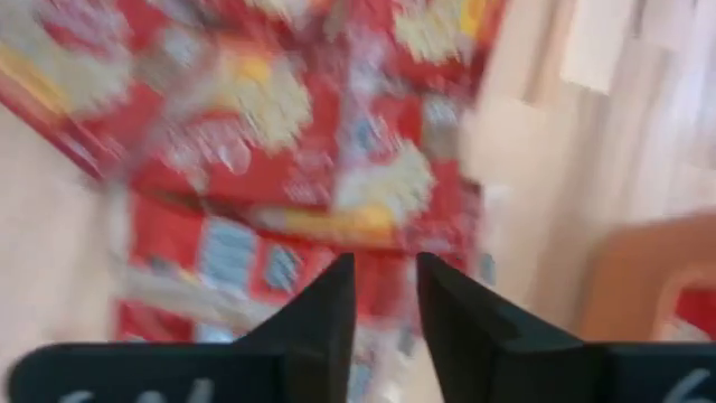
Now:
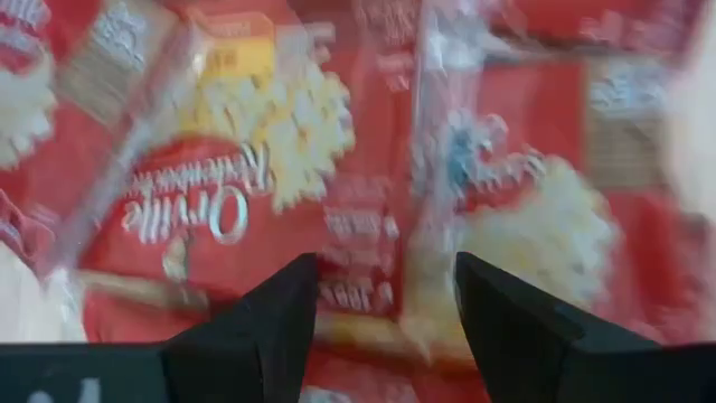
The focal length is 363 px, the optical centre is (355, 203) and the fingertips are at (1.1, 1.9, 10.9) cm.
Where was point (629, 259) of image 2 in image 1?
[439, 193]
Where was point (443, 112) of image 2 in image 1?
[358, 111]
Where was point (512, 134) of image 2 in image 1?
[389, 128]
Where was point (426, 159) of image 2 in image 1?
[348, 133]
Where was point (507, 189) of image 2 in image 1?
[385, 154]
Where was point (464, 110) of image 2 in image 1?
[368, 111]
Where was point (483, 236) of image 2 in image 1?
[372, 176]
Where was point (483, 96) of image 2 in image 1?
[377, 106]
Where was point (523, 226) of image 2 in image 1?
[391, 173]
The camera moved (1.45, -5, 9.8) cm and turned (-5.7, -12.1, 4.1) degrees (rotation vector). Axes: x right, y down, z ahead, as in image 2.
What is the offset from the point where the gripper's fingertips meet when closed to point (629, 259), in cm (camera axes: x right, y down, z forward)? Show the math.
Same point in image 1: (439, 193)
Lens distortion: small
Corrected for the turn = (439, 193) rotated by (5.7, 12.1, -4.1) degrees = (524, 145)
Shift in y = 145 − 259 = -114 px
Pixels from centre = 145 − 203 = -58 px
Depth = (focal length × move down − pixels from centre × move ahead) ÷ shift = (363 × (-5) − (-58) × 9.8) ÷ (-114) = (-1815 − (-568.4)) ÷ (-114) = -1246.6 ÷ (-114) = 10.9 cm
Right of the camera = (x − centre x) × depth ÷ focal length = (629 − 355) × 10.9 ÷ 363 = 8.2 cm
Down from the camera = (y − centre y) × depth ÷ focal length = (259 − 203) × 10.9 ÷ 363 = 1.7 cm
Offset = (right, down, depth) − fingertips = (8.2, 1.7, 10.9) − (1.1, 1.9, 10.9) = (7.1, -0.2, 0.0) cm
Between the fingers? no
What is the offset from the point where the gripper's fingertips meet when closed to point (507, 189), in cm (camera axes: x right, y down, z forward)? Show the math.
Same point in image 1: (385, 154)
Lens distortion: small
Corrected for the turn = (385, 154) rotated by (5.7, 12.1, -4.1) degrees = (461, 109)
Shift in y = 109 − 189 = -80 px
Pixels from centre = 109 − 203 = -94 px
Depth = (focal length × move down − pixels from centre × move ahead) ÷ shift = (363 × (-5) − (-94) × 9.8) ÷ (-80) = (-1815 − (-921.2)) ÷ (-80) = -893.8 ÷ (-80) = 11.2 cm
Right of the camera = (x − centre x) × depth ÷ focal length = (507 − 355) × 11.2 ÷ 363 = 4.7 cm
Down from the camera = (y − centre y) × depth ÷ focal length = (189 − 203) × 11.2 ÷ 363 = -0.4 cm
Offset = (right, down, depth) − fingertips = (4.7, -0.4, 11.2) − (1.1, 1.9, 10.9) = (3.6, -2.3, 0.3) cm
Between the fingers? no
